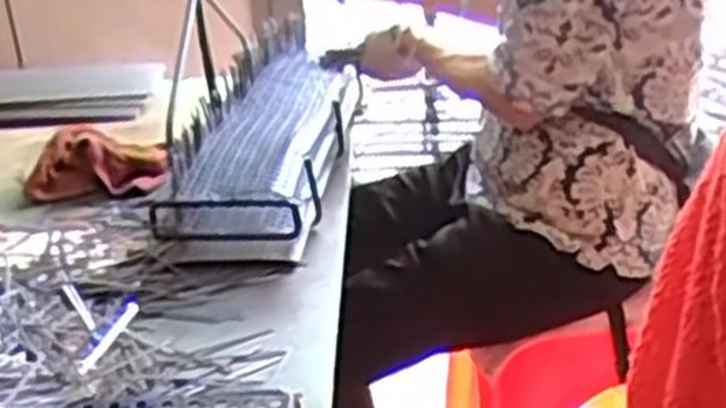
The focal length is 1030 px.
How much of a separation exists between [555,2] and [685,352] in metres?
0.820

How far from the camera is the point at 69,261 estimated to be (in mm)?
1074

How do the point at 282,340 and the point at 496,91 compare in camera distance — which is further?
the point at 496,91

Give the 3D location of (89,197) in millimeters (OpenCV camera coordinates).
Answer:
(-348, -9, 1301)

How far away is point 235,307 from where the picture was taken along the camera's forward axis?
0.974 m

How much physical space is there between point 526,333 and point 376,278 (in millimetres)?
184

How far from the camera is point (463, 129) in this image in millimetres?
2854

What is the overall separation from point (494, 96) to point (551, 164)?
0.099 m

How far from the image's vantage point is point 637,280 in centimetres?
119.7

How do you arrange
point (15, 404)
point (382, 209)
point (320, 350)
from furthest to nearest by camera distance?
point (382, 209), point (320, 350), point (15, 404)

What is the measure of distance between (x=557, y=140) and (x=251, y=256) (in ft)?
1.192

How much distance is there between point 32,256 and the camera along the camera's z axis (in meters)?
1.102

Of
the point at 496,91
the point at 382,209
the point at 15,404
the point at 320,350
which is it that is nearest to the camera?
the point at 15,404

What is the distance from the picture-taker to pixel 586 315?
1.199m

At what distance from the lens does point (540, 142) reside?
3.818ft

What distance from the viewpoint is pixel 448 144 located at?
2.880 meters

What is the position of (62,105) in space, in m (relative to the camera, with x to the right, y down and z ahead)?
(-0.491, -0.162, 1.668)

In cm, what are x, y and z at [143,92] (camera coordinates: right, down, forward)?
(-36.5, -18.5, 170.4)

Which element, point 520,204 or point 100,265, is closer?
point 100,265

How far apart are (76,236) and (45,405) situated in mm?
359

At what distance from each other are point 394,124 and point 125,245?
180.3cm

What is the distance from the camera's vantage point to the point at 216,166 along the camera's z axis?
42.39 inches

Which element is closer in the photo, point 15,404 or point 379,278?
point 15,404
